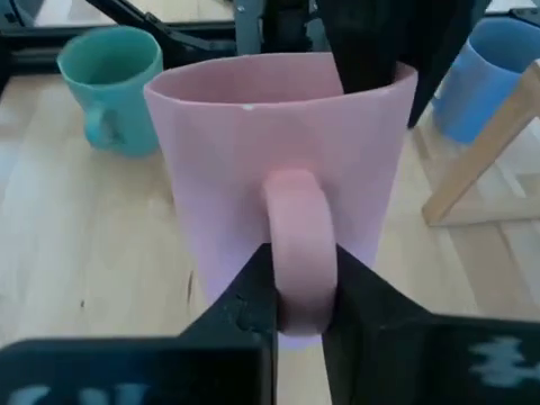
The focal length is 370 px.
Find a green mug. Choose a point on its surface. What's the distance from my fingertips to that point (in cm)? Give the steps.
Where the fingertips would meet: pixel (287, 265), depth ≈ 10.9 cm
Green mug: pixel (110, 57), depth ≈ 36.1 cm
Forward = object depth - fingertip depth = 36.1 - 10.9 = 25.2 cm
Right of the fingertips ≈ -15.1 cm
Down from the fingertips ≈ -16.4 cm
Total distance = √(forward² + right² + down²) = √(25.2² + (-15.1)² + (-16.4)²) = 33.6 cm
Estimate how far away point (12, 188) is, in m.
0.361
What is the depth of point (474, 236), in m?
0.334
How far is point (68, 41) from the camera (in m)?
0.474
